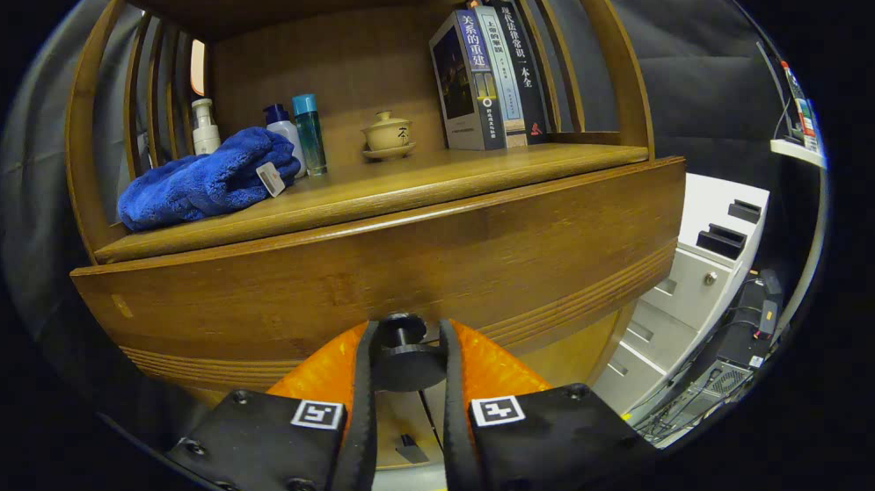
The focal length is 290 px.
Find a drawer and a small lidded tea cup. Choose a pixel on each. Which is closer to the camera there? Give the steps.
Drawer: at (384, 271), depth: about 15.7 cm
Small lidded tea cup: at (388, 135), depth: about 45.0 cm
Compare the depths: 15.7 < 45.0
Closer: drawer
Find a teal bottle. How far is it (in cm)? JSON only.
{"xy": [309, 132], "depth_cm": 43.1}
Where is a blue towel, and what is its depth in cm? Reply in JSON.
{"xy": [208, 184], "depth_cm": 18.5}
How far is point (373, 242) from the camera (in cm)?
15.3
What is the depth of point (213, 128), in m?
0.383
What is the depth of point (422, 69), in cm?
51.5
